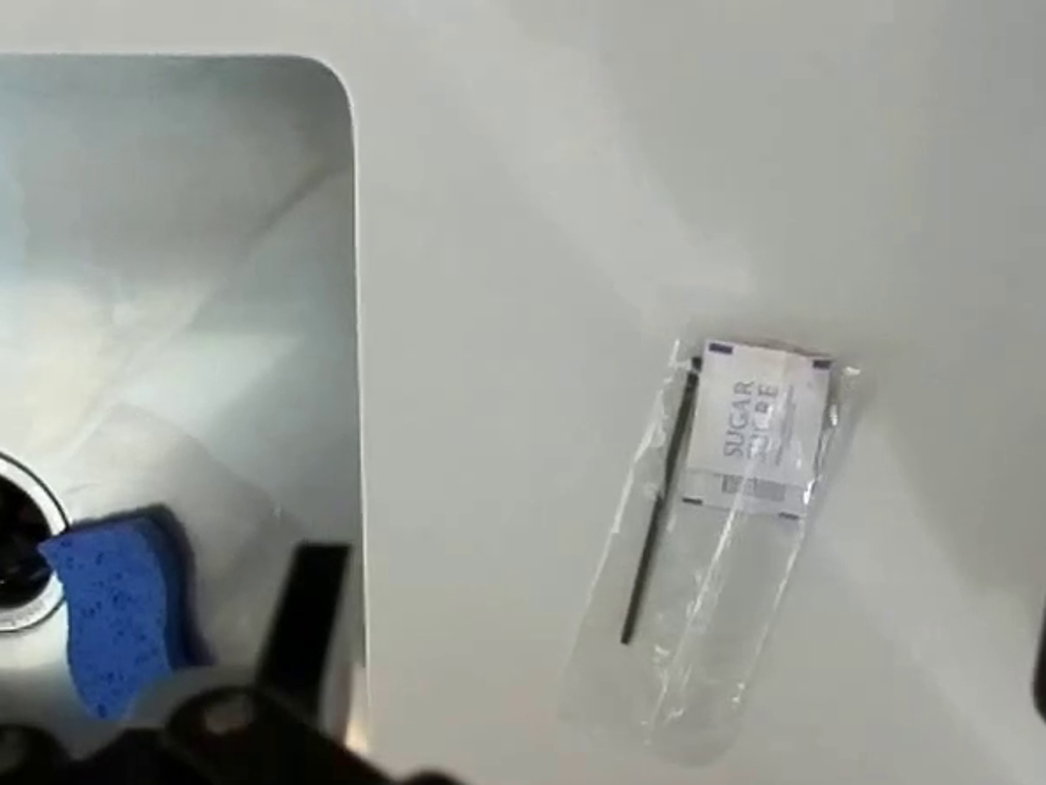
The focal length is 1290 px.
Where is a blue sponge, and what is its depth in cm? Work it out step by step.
Location: (121, 556)
Opposite edges: (105, 518), (147, 685)
Span in pixels = sqrt((147 - 105)^2 + (685 - 518)^2) = 172 px
Actual span ≈ 10.0 cm
Depth = focal length * actual span / span in pixels = 1290 * 10.0 / 172 = 75.0 cm
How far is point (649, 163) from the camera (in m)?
0.45
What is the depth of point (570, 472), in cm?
48.9
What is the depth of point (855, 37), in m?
0.42
